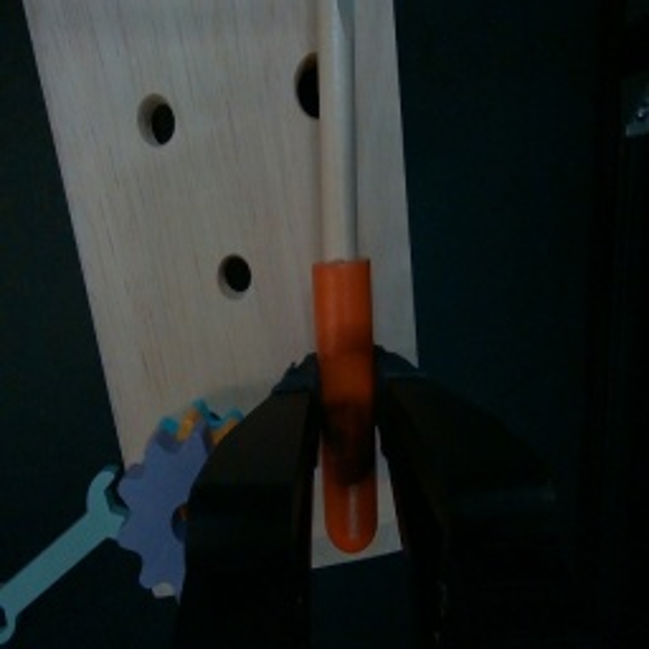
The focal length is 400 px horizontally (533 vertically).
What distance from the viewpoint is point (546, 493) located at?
72 mm

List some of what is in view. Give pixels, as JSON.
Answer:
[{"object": "screwdriver", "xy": [346, 381]}, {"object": "bench", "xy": [216, 191]}]

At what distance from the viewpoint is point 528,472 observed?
0.074 m

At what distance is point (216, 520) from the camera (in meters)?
0.071

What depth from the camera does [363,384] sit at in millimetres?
127

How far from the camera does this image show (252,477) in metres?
0.076
